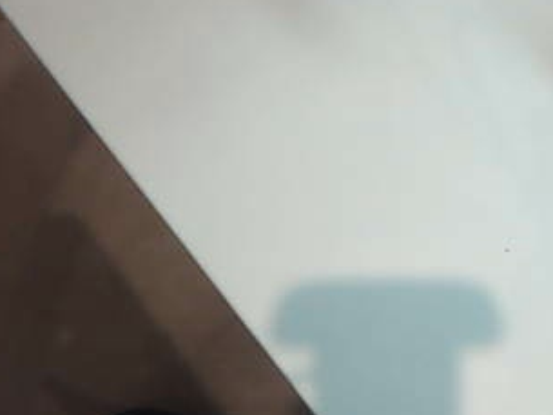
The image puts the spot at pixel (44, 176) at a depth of 123 centimetres.
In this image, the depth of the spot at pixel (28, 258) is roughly 120 centimetres.
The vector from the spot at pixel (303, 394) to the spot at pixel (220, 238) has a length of 8 centimetres.
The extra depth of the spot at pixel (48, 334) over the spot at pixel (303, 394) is 83 centimetres.
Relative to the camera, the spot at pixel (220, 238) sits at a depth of 36 centimetres.
